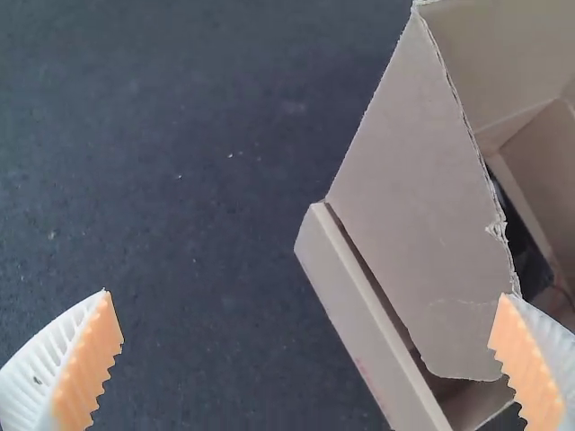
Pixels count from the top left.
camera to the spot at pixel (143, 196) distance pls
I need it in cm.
29.4
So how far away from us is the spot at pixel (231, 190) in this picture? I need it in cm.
30.3
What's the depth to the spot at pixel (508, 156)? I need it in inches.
11.7
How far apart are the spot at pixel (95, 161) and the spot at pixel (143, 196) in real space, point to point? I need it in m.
0.044
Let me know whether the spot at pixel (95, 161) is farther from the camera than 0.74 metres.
No.
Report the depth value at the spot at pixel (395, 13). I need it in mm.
367
